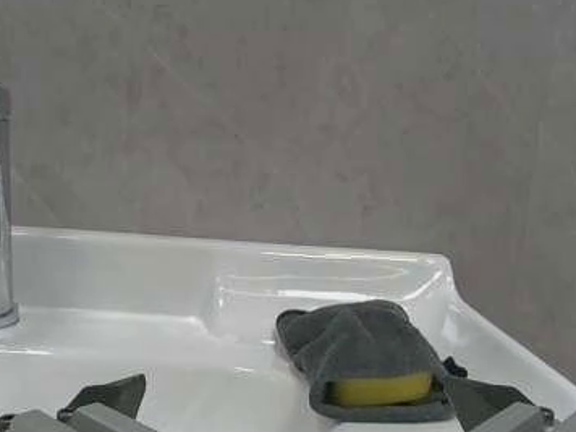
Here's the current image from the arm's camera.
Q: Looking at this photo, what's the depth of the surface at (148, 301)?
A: 0.563 m.
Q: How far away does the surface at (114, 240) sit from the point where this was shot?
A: 0.560 m.
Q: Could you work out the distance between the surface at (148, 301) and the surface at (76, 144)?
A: 0.155 m.
